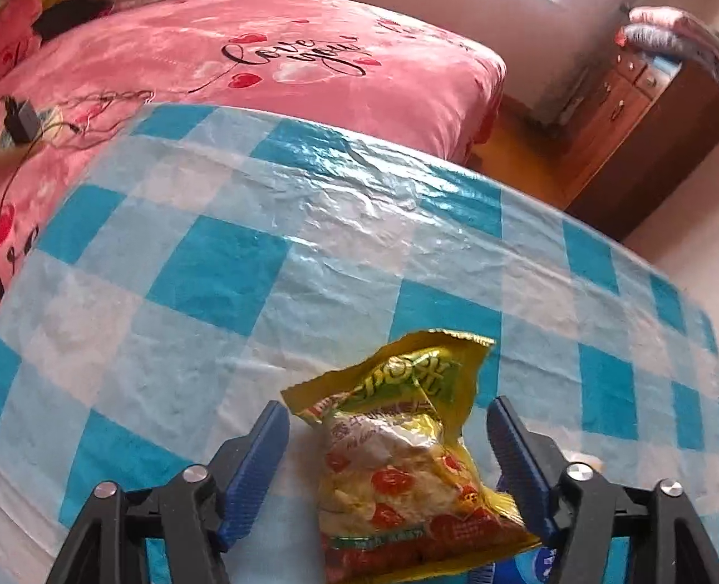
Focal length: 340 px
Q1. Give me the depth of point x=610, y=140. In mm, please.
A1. 997

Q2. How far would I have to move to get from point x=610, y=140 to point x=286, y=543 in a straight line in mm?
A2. 1535

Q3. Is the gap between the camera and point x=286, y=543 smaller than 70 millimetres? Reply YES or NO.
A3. NO

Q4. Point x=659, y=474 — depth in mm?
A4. 139

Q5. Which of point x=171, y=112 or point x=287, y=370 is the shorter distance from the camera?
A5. point x=287, y=370

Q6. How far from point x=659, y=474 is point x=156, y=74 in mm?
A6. 840

